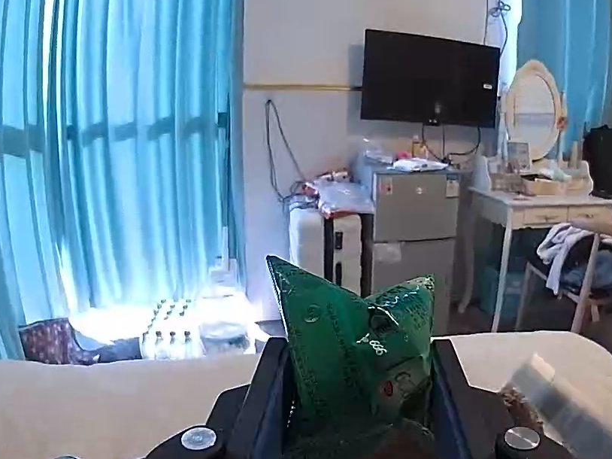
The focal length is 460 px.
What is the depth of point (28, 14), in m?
1.348
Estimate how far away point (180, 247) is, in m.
2.117
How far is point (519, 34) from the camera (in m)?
2.124
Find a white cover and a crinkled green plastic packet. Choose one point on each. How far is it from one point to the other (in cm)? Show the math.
White cover: at (37, 413), depth ≈ 44.7 cm
Crinkled green plastic packet: at (359, 351), depth ≈ 10.3 cm
Offset in the image plane ≈ 44.5 cm
Depth offset = 44.7 − 10.3 = 34.4 cm
Total distance = √(offset in the image plane² + depth offset²) = √(44.5² + 34.4²) = 56.2 cm
